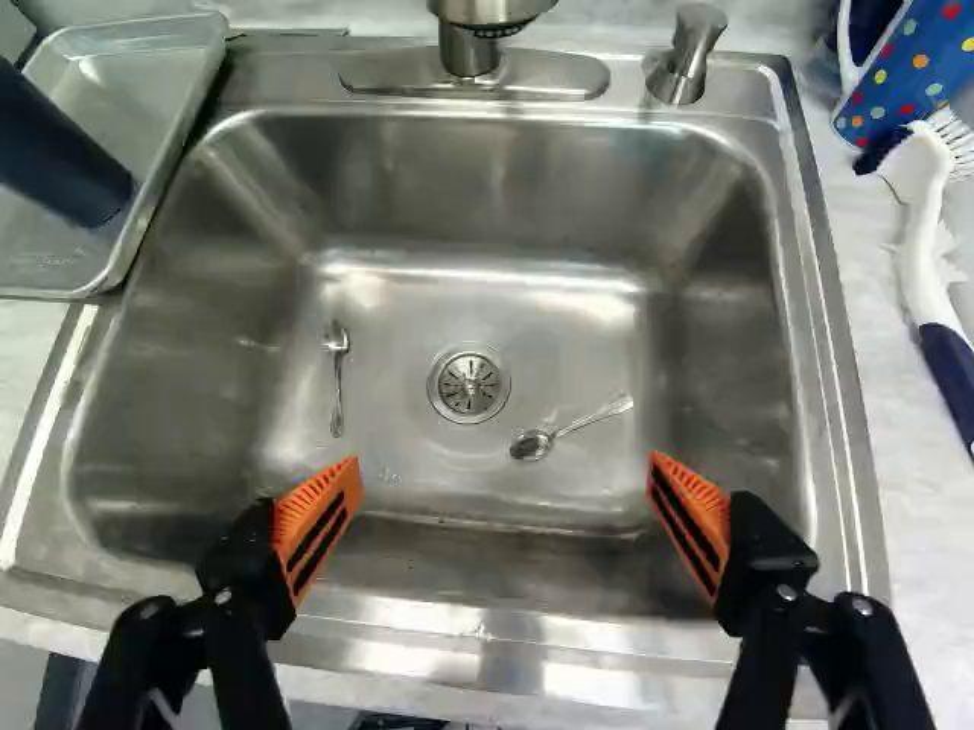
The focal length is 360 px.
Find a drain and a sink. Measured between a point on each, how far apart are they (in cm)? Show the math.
Drain: at (469, 384), depth ≈ 48.4 cm
Sink: at (198, 349), depth ≈ 36.3 cm
Offset in the image plane ≈ 26.6 cm
Depth offset = 48.4 − 36.3 = 12.1 cm
Distance = √(offset in the image plane² + depth offset²) = √(26.6² + 12.1²) = 29.2 cm
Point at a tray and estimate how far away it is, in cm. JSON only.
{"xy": [162, 90], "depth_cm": 35.5}
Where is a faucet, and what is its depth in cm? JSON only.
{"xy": [466, 50], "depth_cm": 30.8}
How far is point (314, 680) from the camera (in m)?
0.220
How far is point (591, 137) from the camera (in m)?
0.347
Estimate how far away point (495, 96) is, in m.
0.334
